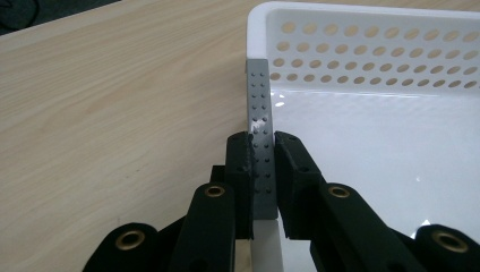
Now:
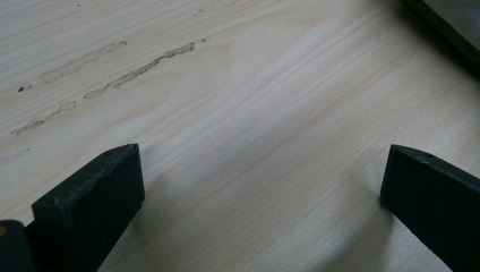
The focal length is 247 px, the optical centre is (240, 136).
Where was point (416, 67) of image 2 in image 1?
out of view
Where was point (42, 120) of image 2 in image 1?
out of view
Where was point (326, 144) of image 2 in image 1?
out of view
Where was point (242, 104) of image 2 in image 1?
out of view
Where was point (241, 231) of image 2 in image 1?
out of view
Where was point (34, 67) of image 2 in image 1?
out of view
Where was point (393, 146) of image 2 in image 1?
on the gripper
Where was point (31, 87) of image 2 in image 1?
out of view
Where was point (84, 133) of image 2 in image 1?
out of view
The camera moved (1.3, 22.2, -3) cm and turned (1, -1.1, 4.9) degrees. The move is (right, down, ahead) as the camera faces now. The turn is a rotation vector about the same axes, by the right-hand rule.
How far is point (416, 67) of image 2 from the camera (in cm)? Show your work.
Match in image 1: out of view, so can't triangulate
Depth ≈ 13.6 cm
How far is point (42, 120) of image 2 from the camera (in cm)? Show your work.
Match in image 1: out of view, so can't triangulate
Depth ≈ 11.7 cm
